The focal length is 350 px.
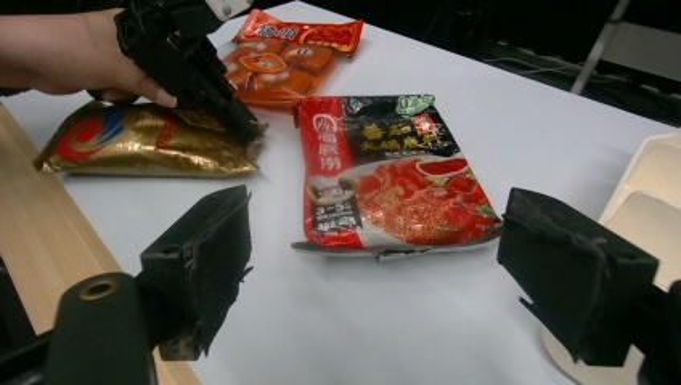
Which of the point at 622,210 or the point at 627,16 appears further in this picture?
the point at 627,16

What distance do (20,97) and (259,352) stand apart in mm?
436

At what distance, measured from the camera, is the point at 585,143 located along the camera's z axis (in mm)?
359

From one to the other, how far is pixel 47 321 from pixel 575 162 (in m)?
0.454

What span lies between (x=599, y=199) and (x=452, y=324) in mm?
192

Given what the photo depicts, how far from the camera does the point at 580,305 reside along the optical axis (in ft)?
0.226

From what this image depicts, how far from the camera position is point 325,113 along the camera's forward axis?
35.2 cm

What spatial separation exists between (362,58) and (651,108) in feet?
5.978

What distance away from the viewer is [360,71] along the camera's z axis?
1.530 feet

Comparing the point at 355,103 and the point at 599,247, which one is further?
the point at 355,103

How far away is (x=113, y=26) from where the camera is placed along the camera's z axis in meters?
0.262

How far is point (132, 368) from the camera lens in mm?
44

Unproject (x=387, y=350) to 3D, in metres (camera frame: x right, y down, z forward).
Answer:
(0.029, 0.094, 0.206)

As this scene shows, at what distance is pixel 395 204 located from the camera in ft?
0.782

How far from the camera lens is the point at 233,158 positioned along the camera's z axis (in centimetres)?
30.3

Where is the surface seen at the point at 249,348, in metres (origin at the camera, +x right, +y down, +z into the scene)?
(-0.053, 0.093, 0.205)

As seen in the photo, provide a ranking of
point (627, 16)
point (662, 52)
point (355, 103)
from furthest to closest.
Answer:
point (627, 16) > point (662, 52) > point (355, 103)
